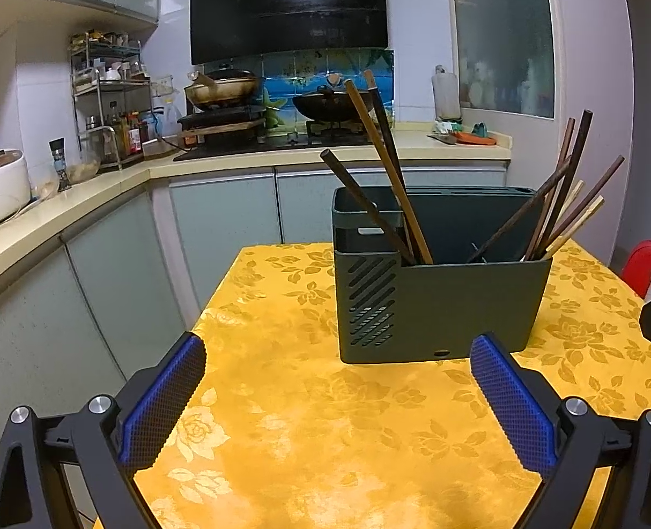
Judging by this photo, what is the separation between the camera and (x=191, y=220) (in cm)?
104.4

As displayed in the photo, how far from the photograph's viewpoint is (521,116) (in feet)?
2.636

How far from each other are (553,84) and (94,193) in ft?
4.095

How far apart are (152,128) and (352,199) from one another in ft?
4.345

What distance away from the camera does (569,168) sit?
200mm

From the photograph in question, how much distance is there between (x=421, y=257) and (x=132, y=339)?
36.50 inches

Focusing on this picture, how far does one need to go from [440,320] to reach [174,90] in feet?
5.216

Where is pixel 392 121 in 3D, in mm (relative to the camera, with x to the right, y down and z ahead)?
(300, -642, 1376)

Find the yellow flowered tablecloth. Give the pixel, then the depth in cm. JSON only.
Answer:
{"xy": [315, 453], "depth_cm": 24.0}

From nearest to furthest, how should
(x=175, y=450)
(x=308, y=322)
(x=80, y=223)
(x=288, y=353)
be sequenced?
(x=175, y=450) → (x=288, y=353) → (x=308, y=322) → (x=80, y=223)

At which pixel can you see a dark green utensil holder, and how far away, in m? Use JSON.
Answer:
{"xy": [444, 303], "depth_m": 0.288}

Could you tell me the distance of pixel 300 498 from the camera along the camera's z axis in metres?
0.202

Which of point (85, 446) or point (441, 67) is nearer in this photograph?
point (85, 446)

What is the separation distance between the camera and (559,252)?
0.503m

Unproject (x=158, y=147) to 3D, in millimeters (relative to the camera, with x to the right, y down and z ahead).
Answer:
(-684, -468, 1167)

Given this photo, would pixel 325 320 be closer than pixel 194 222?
Yes

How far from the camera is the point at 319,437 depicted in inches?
10.01

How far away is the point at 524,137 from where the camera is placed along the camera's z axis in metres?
0.812

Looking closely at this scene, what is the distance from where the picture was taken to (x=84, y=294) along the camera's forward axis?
664mm
